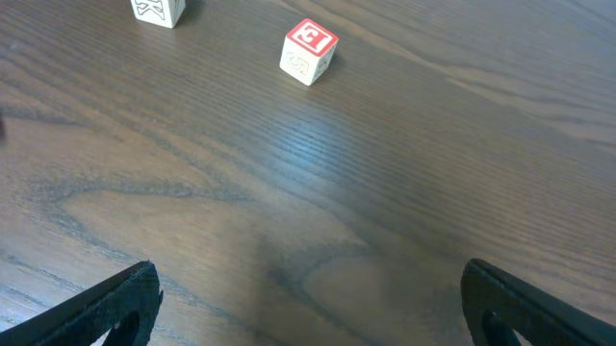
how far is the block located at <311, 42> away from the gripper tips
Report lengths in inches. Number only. 7.0
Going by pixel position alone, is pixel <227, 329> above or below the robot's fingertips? below
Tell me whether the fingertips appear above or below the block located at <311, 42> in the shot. below
